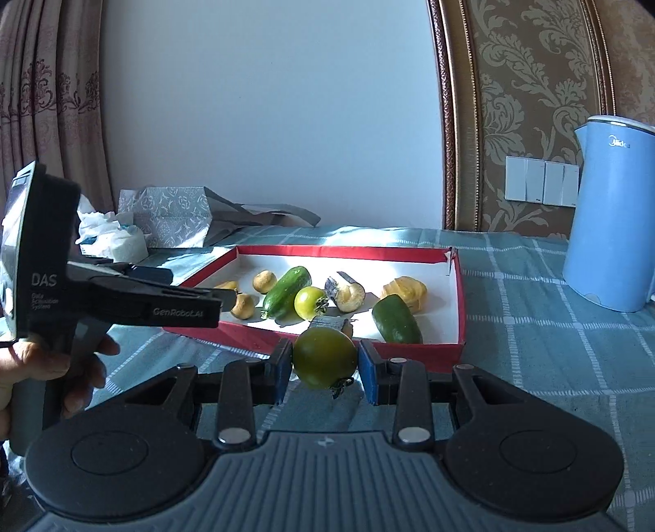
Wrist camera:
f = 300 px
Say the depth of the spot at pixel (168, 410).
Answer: 6.1cm
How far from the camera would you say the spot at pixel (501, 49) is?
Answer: 40.3cm
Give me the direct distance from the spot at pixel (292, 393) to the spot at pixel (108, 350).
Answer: 14.6cm
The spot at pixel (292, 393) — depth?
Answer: 22.3cm
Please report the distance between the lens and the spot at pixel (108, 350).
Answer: 17.8cm
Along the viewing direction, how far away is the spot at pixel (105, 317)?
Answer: 13.7cm
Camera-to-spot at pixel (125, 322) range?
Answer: 14.4cm
